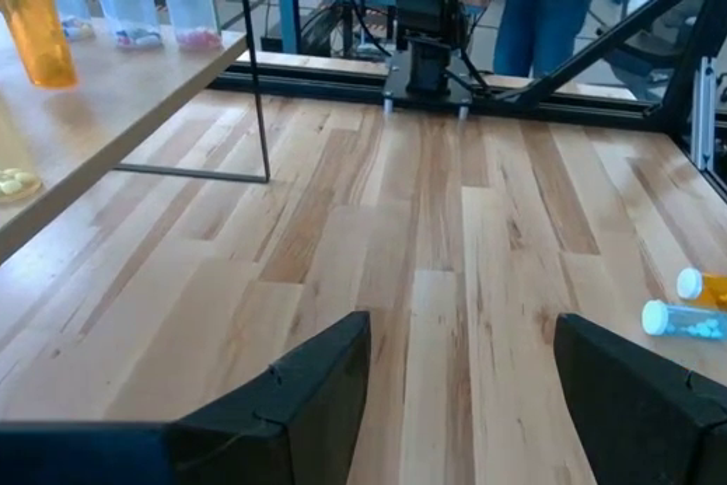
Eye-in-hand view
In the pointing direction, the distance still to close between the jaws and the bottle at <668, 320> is 20.9 cm.
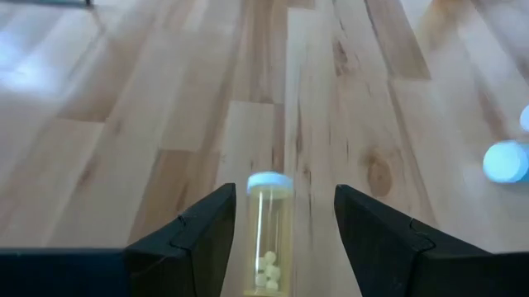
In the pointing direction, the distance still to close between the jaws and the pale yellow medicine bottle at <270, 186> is 3.7 cm.
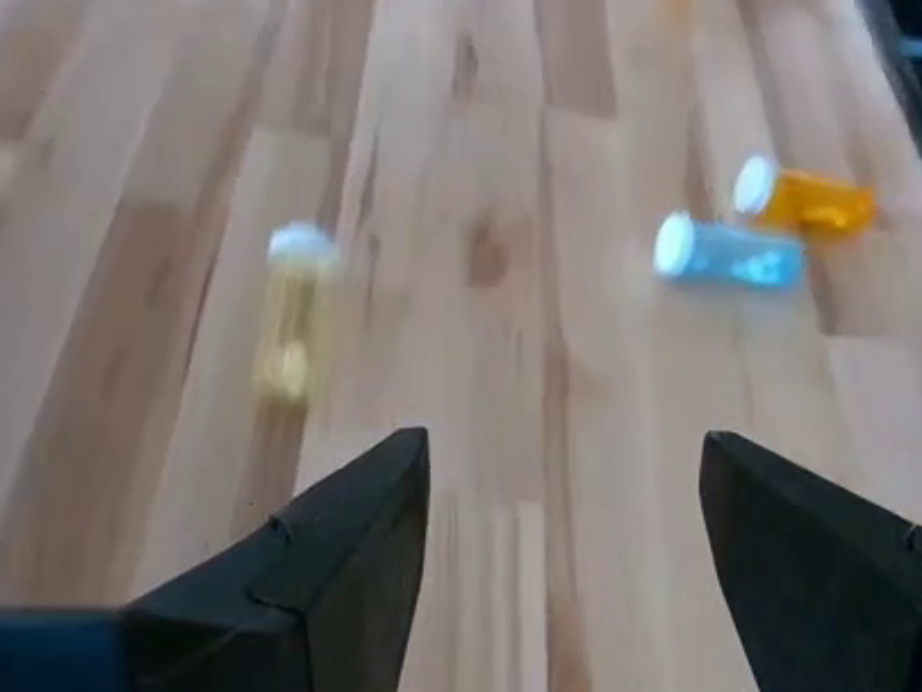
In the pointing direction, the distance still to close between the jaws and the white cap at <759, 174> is 25.9 cm.
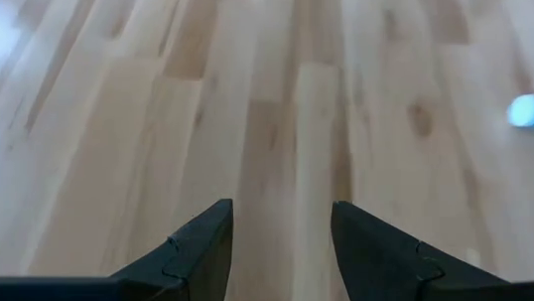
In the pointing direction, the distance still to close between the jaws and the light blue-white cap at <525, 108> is 16.8 cm.
